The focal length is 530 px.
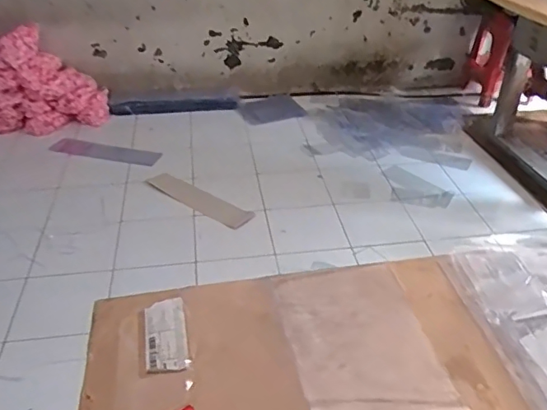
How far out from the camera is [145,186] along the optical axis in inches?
88.30

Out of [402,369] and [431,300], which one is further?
[431,300]

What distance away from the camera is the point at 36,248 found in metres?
1.93

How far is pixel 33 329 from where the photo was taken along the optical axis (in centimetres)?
166.1

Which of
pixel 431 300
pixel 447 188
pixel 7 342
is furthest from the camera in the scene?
pixel 447 188

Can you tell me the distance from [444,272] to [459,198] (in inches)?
73.93

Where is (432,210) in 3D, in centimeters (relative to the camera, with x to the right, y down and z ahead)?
(69.2, 2.3, 230.8)

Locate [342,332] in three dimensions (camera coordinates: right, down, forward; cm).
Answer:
(6.8, 12.5, 52.4)

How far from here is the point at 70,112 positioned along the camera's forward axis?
2670 mm

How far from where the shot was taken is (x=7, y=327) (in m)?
1.66

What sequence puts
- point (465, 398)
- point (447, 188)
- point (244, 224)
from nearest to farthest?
1. point (465, 398)
2. point (244, 224)
3. point (447, 188)

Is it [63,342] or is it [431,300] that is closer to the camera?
[431,300]

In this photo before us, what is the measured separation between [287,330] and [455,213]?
191.3 cm

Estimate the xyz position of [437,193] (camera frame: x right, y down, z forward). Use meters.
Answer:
(0.740, -0.050, 2.407)

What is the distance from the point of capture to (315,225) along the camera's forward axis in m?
2.19

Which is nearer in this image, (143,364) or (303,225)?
(143,364)

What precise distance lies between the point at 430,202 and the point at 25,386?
1.70 m

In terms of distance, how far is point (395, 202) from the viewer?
2349mm

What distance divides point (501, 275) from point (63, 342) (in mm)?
1420

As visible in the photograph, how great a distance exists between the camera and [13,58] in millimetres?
2350

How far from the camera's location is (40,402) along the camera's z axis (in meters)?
1.45

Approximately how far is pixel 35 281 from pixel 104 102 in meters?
1.25

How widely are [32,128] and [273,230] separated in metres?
1.36
